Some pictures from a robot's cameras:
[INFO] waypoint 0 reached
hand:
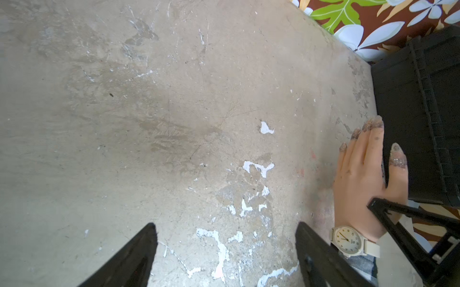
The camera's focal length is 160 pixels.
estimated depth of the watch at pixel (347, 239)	20.7 cm
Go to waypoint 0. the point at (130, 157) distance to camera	18.3 cm
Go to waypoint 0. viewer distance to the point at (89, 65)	18.2 cm
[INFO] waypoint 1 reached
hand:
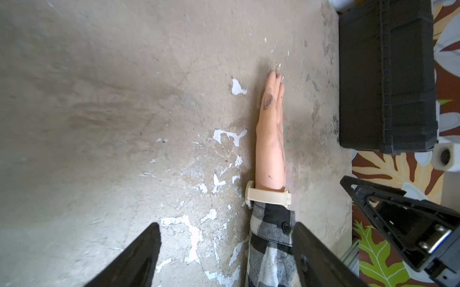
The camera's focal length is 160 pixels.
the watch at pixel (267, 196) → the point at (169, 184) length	11.9 cm
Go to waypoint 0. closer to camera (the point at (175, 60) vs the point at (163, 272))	the point at (163, 272)
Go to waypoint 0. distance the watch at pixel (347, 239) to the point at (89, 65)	37.1 cm
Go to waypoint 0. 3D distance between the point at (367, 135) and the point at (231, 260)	26.4 cm
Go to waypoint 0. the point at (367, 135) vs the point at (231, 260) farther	the point at (367, 135)
